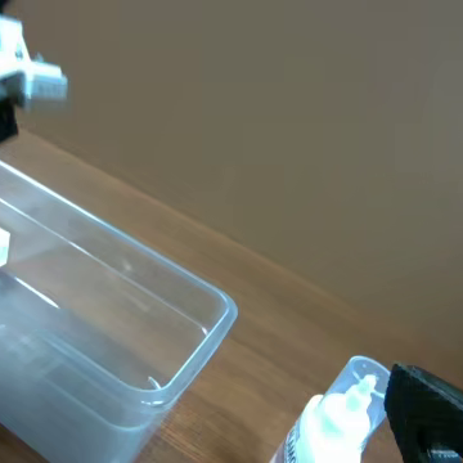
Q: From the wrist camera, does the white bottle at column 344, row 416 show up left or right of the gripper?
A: Right
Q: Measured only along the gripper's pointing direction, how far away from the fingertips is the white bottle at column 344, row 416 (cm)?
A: 8.8 centimetres
